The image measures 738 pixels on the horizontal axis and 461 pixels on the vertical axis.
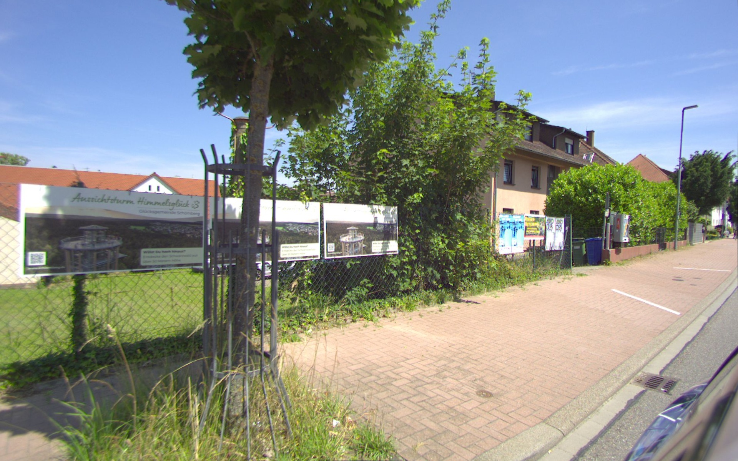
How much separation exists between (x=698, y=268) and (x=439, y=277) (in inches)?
470

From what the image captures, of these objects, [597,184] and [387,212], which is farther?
[597,184]

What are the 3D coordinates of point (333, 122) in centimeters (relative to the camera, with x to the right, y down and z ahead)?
(-24, -80, 305)

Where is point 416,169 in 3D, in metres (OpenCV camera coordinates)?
(0.84, -0.87, 6.07)

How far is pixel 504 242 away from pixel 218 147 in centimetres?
739

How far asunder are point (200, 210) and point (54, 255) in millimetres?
1252

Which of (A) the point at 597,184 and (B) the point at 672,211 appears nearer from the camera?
(A) the point at 597,184

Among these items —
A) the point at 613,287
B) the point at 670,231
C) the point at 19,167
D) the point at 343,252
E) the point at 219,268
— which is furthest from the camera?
the point at 19,167

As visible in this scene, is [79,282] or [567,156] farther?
[567,156]

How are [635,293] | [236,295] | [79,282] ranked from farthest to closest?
1. [236,295]
2. [635,293]
3. [79,282]

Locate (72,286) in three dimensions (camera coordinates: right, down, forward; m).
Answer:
(-2.44, 0.49, 3.19)

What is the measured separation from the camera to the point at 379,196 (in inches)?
225

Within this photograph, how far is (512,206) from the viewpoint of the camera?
876 inches

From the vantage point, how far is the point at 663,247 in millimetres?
21159

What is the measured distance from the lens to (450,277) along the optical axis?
6842 mm

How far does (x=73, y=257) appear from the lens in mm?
3168

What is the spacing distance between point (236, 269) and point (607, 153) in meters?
45.1

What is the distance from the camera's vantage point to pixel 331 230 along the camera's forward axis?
199 inches

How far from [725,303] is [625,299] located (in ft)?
7.19

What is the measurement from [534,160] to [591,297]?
18102 millimetres

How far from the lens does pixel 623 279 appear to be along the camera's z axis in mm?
9794

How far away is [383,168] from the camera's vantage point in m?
6.29

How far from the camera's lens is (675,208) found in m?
23.0
